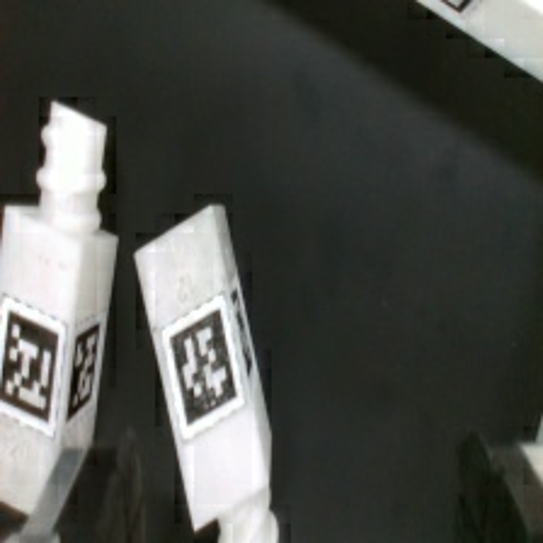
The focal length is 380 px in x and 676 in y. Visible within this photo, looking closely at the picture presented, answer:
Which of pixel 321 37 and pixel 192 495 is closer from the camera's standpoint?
pixel 192 495

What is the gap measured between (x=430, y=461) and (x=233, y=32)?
13.8 cm

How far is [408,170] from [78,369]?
145mm

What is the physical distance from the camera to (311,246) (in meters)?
0.17

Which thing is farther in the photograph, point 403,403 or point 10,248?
point 403,403

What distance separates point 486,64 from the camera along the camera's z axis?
16.5 cm

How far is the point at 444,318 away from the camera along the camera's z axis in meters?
0.17

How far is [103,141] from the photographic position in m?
0.15

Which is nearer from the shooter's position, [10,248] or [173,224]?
[10,248]

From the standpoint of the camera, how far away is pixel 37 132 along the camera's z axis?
6.70 inches

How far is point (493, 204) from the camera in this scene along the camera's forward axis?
167mm

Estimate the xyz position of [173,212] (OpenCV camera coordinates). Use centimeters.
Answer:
(-4.5, -1.4, 17.0)

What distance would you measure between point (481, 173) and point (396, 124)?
0.126 feet

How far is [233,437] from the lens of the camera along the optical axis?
0.472 ft

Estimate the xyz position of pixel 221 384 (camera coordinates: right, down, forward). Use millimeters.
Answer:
(-20, 25, 143)

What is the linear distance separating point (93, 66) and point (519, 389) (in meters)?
0.20

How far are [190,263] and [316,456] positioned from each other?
78 mm

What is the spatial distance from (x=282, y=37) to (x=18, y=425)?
136 mm

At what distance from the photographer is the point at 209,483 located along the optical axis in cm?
14.5

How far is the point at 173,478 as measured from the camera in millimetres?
176

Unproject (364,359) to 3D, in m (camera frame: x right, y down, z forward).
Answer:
(0.040, 0.023, 0.172)
